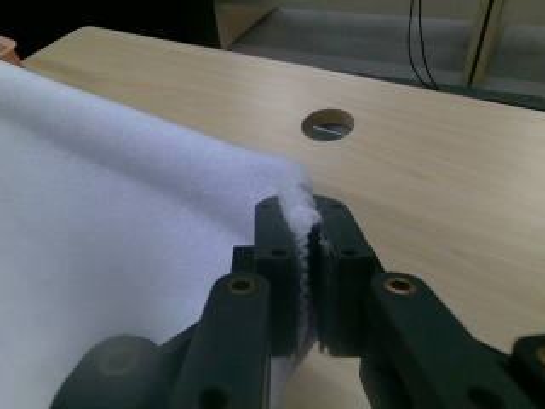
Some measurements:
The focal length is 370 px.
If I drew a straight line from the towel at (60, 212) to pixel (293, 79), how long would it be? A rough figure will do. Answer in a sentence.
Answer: distance from the towel at (60, 212) to pixel (293, 79) is roughly 303mm
